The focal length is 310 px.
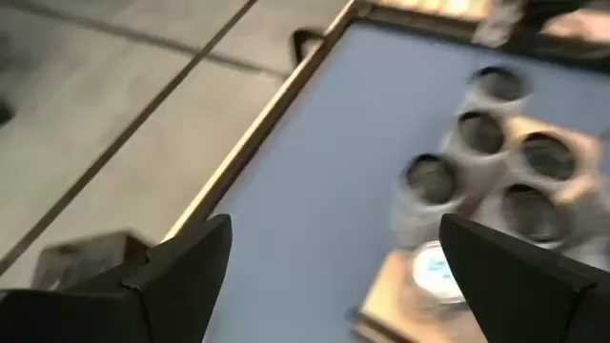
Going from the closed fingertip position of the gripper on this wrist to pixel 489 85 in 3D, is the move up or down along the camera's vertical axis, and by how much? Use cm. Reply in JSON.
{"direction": "up", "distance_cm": 11.2}

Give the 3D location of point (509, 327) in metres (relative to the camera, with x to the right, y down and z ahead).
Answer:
(0.050, 0.038, 0.075)

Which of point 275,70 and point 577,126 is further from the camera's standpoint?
point 275,70

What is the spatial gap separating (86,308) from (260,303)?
1.340 ft

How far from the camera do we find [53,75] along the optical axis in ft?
6.679

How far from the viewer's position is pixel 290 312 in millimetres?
413

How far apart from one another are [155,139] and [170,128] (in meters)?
0.097

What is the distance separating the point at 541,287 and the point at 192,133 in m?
1.731

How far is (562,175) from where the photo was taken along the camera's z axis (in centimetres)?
26.7

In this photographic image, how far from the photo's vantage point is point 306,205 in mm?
493

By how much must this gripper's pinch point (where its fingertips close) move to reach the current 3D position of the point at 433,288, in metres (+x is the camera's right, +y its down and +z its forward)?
(0.090, 0.073, 0.136)

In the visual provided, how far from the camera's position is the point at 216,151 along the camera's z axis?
61.39 inches

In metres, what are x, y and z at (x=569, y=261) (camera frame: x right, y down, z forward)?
(0.060, 0.020, 0.070)

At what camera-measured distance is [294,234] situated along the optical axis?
46.8cm

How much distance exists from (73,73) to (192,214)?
7.252ft

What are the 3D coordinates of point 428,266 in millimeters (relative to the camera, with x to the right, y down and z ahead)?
(100, 77, 254)

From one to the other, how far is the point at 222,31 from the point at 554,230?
2.287 meters

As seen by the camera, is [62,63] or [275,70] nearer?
[275,70]

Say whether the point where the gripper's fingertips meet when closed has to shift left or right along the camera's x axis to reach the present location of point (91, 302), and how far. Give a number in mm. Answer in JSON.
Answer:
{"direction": "left", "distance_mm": 43}

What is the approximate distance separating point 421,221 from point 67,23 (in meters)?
3.129

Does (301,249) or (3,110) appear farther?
(3,110)

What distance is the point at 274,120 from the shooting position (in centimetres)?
58.6

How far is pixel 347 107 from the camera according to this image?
597 millimetres

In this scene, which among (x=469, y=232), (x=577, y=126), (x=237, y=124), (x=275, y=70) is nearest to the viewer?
(x=469, y=232)

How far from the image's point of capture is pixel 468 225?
9.4 cm

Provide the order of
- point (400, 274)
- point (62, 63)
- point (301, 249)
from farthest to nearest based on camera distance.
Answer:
1. point (62, 63)
2. point (301, 249)
3. point (400, 274)

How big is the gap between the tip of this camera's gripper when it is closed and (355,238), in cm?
35.9
